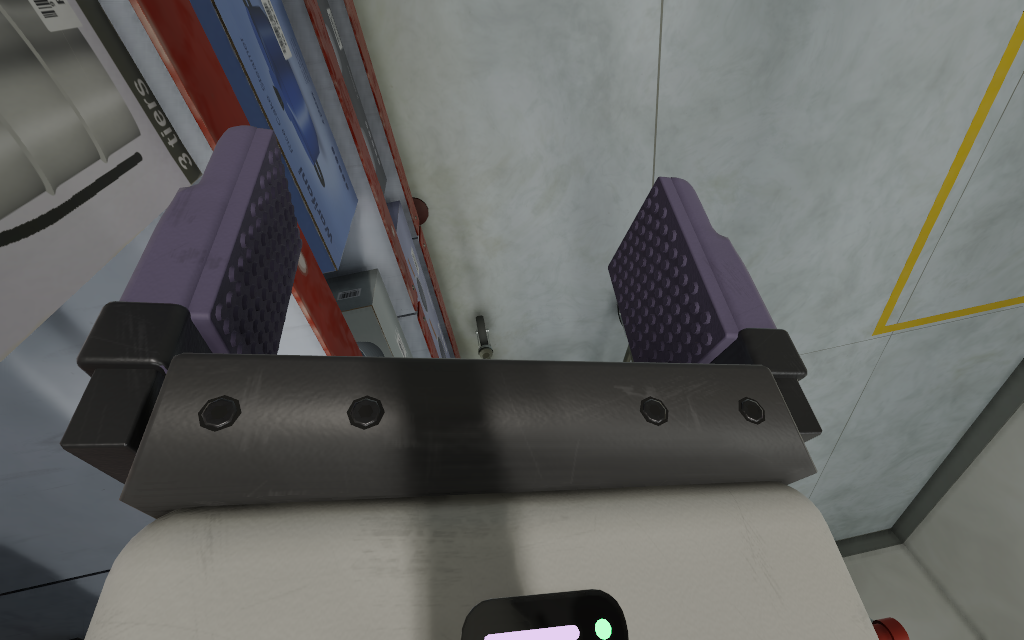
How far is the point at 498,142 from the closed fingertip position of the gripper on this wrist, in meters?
1.08

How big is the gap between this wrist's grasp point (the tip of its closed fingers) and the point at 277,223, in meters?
0.05

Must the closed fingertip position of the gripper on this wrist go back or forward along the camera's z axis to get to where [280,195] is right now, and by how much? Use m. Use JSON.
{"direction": "back", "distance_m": 0.019}

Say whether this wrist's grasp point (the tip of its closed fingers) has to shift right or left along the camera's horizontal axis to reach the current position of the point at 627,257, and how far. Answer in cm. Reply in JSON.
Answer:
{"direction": "right", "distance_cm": 4.6}

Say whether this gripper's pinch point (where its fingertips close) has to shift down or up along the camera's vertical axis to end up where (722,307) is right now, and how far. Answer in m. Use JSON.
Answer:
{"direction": "down", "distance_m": 0.028}

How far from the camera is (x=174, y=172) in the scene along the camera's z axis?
0.26 metres

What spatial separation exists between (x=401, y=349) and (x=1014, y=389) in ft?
9.46

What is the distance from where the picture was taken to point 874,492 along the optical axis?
105.65 inches

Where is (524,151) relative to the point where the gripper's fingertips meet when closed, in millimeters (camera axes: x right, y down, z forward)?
(42, -398, 1024)

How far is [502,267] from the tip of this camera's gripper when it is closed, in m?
1.23

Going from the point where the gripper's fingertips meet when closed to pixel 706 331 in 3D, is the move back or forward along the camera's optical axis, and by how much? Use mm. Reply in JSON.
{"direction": "back", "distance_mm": 27}

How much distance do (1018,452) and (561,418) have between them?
3.27 meters

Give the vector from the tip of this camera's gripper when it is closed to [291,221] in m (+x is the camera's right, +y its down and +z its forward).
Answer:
(-0.047, 0.005, -0.008)

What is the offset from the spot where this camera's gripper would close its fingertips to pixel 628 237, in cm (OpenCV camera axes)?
(4.6, 0.6, 0.9)

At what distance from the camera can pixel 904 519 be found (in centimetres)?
293.0

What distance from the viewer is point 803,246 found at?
1475 millimetres

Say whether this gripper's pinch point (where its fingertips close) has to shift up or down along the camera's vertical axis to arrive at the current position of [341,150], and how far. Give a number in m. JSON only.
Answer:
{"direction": "up", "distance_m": 0.213}

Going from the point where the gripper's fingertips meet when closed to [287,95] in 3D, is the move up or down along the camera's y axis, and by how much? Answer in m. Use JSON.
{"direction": "up", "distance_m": 0.214}

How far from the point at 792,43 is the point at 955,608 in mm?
3476

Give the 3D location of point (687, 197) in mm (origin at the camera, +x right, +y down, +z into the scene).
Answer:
(46, -32, 118)
